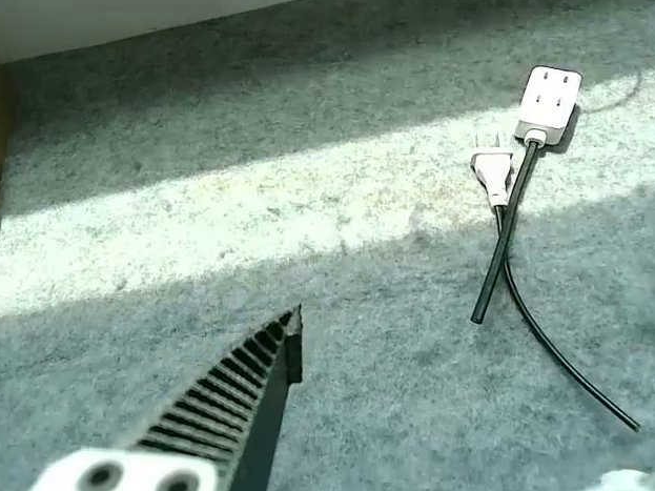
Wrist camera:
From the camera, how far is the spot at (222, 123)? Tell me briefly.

It's roughly 0.336 metres from the lens.

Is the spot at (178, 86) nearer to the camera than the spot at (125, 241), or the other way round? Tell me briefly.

It's the spot at (125, 241).

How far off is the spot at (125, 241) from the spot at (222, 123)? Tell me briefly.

Looks like 0.108 metres.

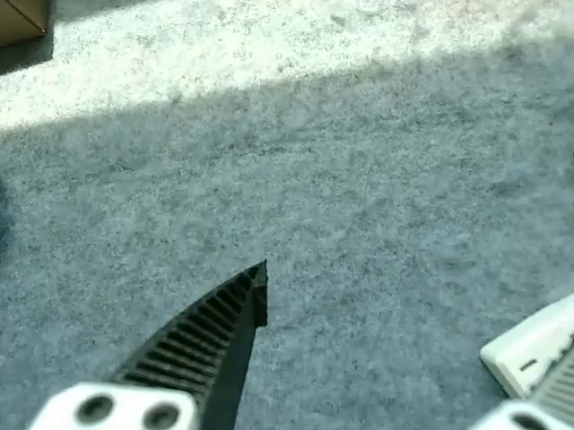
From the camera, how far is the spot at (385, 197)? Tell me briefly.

It's roughly 0.187 metres from the lens.

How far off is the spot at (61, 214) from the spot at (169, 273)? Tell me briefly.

Looks like 0.076 metres.

